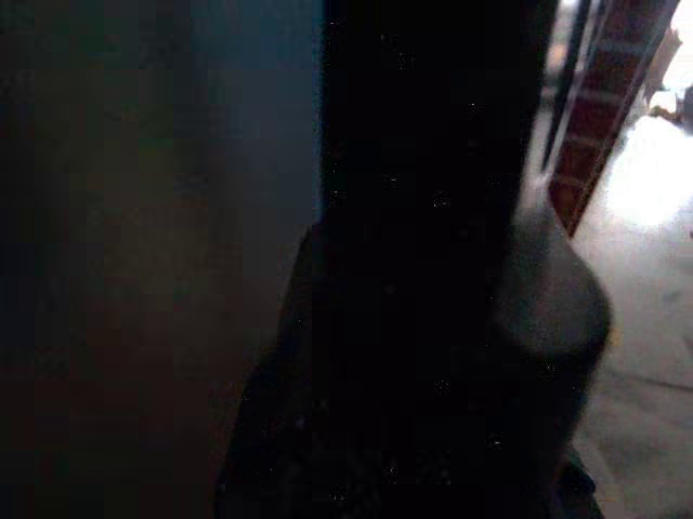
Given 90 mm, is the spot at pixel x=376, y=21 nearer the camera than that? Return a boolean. true
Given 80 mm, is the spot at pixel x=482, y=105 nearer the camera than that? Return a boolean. true
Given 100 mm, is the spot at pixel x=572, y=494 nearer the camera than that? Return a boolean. true
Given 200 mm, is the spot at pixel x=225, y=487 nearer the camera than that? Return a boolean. true
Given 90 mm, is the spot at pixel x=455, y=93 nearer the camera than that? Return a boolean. true
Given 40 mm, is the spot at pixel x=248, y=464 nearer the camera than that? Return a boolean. false
